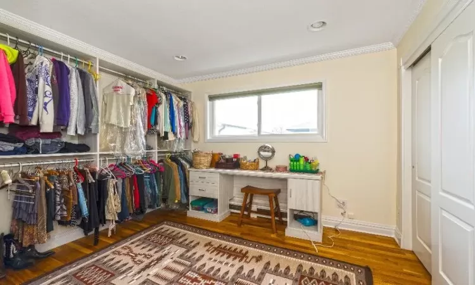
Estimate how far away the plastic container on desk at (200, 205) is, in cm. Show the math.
Edges: (191, 207), (213, 199)
Real span ≈ 36.6 cm
Span in the image = √((213 − 191)² + (207 − 199)²) = 23 px
Focal length ≈ 200 px
Depth = focal length × real span / span in the image = 200 × 36.6 / 23 = 318.3 cm
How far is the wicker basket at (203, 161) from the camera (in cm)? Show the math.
Edges: (192, 160), (211, 160)
Real span ≈ 30.0 cm
Span in the image = 211 − 192 = 19 px
Depth = focal length × real span / span in the image = 200 × 30.0 / 19 = 315.8 cm
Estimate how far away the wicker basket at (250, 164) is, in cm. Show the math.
Edges: (239, 164), (259, 164)
Real span ≈ 29.8 cm
Span in the image = 259 − 239 = 20 px
Depth = focal length × real span / span in the image = 200 × 29.8 / 20 = 298.0 cm
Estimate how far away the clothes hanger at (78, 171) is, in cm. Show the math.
Edges: (74, 159), (82, 182)
Real span ≈ 26.5 cm
Span in the image = √((82 − 74)² + (182 − 159)²) = 24 px
Depth = focal length × real span / span in the image = 200 × 26.5 / 24 = 220.8 cm
